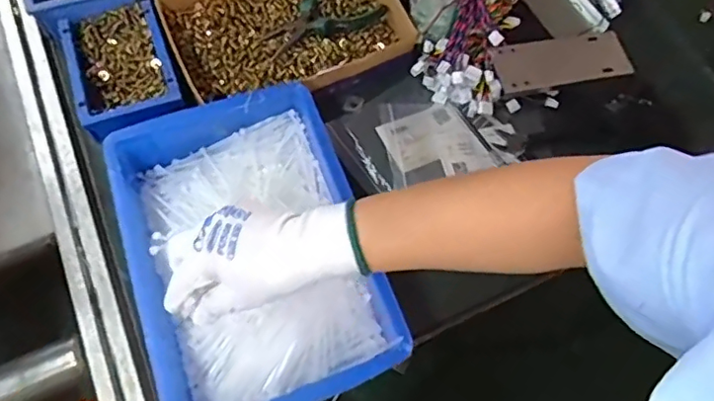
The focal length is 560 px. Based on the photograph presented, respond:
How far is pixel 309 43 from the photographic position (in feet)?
2.15

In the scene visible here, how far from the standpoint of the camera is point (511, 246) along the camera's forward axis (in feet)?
1.29

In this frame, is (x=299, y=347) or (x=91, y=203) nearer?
(x=299, y=347)

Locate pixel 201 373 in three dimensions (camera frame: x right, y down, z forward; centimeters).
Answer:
(-13.9, 15.4, 51.2)

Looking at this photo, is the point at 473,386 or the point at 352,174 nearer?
the point at 352,174

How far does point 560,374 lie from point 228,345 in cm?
88.0

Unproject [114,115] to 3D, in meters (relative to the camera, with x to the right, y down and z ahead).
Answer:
(-0.241, -0.085, 0.547)

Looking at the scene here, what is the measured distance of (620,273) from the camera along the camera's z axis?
11.89 inches

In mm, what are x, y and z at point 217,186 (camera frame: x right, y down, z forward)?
(-139, -15, 554)

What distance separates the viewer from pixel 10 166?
2.046 ft

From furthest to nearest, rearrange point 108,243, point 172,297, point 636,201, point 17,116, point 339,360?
point 17,116 → point 108,243 → point 339,360 → point 172,297 → point 636,201

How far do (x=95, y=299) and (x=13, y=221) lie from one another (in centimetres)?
13.1

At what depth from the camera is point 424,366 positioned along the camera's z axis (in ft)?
4.04

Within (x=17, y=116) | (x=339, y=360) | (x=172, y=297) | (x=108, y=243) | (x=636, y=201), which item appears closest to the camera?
(x=636, y=201)

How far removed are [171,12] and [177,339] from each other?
37.4 centimetres

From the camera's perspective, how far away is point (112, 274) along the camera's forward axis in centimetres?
58.2

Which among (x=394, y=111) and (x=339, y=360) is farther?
(x=394, y=111)

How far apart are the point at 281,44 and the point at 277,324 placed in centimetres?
32.8

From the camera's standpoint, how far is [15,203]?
607 mm

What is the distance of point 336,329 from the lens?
0.52 meters

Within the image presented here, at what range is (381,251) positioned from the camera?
15.89 inches

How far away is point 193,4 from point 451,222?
44.5 cm

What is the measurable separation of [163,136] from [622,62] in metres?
0.55
